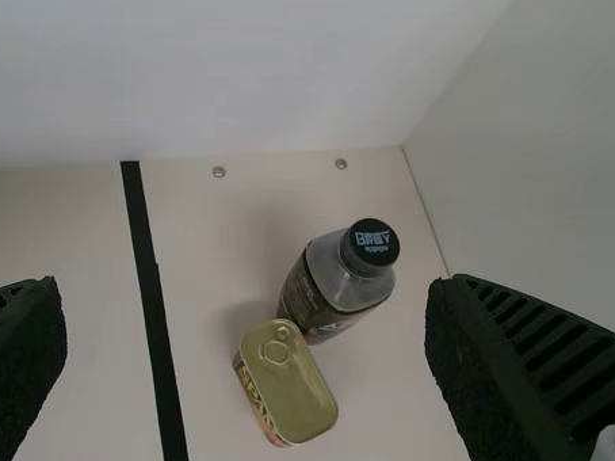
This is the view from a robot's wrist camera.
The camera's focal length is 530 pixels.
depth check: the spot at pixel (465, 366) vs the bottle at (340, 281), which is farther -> the bottle at (340, 281)
